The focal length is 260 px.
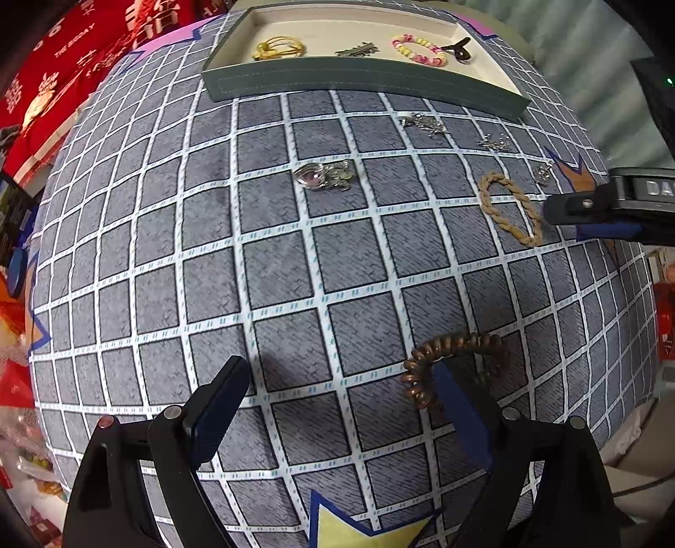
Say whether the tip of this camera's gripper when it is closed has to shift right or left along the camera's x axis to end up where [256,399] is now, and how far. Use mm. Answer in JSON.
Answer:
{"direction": "left", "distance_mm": 42}

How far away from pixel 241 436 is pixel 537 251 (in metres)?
0.223

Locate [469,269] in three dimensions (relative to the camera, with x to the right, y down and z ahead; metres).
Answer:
(0.076, -0.011, 0.140)

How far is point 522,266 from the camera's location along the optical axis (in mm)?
144

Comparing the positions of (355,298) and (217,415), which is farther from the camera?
(355,298)

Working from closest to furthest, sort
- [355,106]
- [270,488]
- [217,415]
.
[217,415], [270,488], [355,106]

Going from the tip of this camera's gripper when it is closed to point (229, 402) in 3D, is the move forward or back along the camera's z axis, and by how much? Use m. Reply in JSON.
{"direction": "back", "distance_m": 0.045}

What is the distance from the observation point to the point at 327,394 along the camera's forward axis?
0.399ft

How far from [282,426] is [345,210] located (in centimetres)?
12.1

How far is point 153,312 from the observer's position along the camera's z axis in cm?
12.3

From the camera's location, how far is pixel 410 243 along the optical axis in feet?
0.461

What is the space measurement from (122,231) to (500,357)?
0.846 feet

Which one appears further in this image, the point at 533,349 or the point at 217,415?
the point at 533,349

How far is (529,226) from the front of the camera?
15.2cm

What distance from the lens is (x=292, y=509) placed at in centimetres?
10.5

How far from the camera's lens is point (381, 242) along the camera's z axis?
13.9 centimetres

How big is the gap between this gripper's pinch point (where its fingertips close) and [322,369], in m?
0.012

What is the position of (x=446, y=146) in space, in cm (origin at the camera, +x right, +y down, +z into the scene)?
(7.8, -10.4, 16.0)

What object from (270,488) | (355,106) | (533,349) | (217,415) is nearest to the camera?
(217,415)

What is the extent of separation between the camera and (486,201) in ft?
0.487

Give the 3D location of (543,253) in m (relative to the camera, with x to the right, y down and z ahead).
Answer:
(0.149, -0.026, 0.148)

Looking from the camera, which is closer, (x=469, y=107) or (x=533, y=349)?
(x=533, y=349)

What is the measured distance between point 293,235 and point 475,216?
11.5 centimetres

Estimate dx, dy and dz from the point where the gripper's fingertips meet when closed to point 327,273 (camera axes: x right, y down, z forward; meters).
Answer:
(-0.007, -0.042, 0.003)

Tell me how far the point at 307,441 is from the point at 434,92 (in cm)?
26.5

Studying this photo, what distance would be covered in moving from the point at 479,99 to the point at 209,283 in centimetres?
25.7

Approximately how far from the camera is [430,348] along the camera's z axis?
4.94 inches
